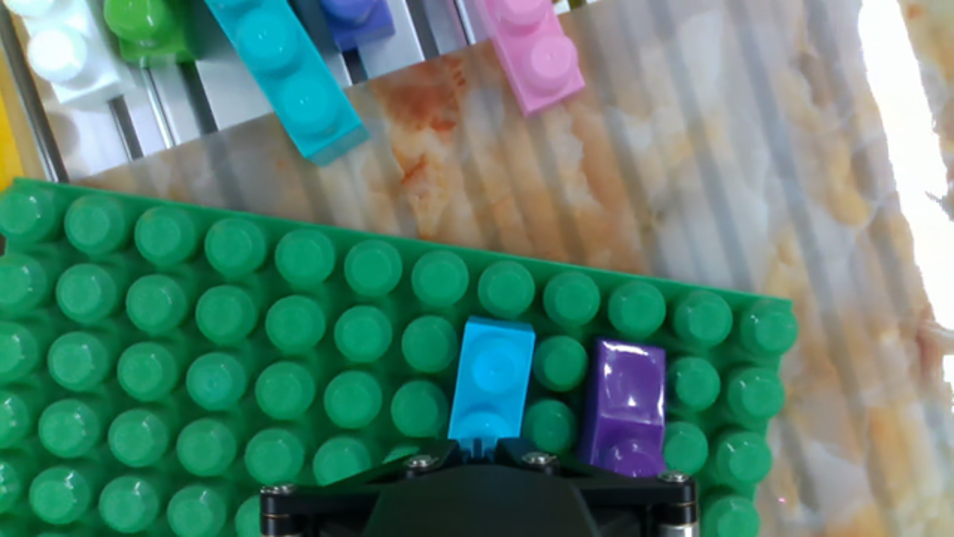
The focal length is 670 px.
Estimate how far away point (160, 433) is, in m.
0.316
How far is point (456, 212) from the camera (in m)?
0.354
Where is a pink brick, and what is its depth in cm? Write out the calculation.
Location: (532, 54)
Opposite edges: (500, 59), (563, 31)
Size in the image = sqrt((563 - 500)**2 + (59 - 31)**2) = 69 px
Physical size ~ 3.3 cm
Depth = focal length * physical size / size in the image = 670 * 3.3 / 69 = 32.0 cm
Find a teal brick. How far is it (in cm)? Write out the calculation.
Location: (283, 75)
Opposite edges: (259, 86), (317, 49)
Size in the image = sqrt((317 - 259)**2 + (86 - 49)**2) = 69 px
Physical size ~ 3.1 cm
Depth = focal length * physical size / size in the image = 670 * 3.1 / 69 = 30.1 cm
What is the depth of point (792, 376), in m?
0.367
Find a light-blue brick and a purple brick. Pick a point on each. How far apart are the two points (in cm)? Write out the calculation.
Light-blue brick: pixel (489, 379), depth ~ 28.7 cm
Purple brick: pixel (623, 406), depth ~ 30.3 cm
Offset across the image ~ 6.2 cm
Depth offset = 30.3 - 28.7 = 1.6 cm
Straight-line distance = sqrt(offset across the image**2 + depth offset**2) = sqrt(6.2**2 + 1.6**2) = 6.4 cm
